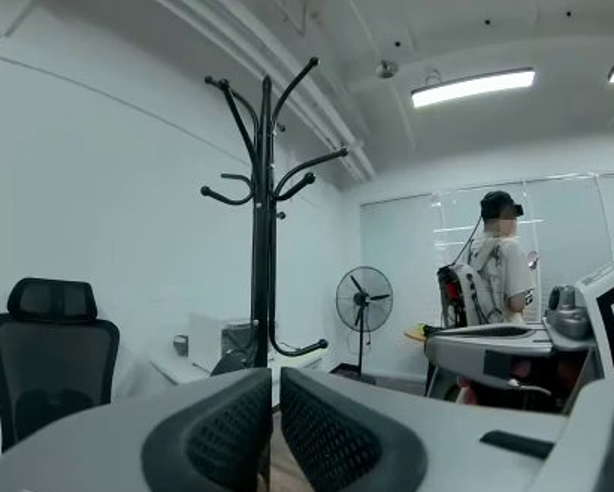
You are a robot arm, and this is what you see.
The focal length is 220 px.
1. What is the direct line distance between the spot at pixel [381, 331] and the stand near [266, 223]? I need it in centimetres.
They're about 291.5 centimetres apart.
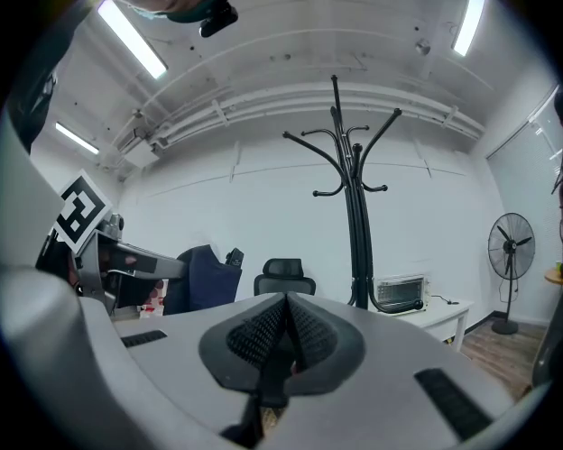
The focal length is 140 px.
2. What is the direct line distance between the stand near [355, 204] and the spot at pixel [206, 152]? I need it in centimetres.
They're about 249.1 centimetres apart.
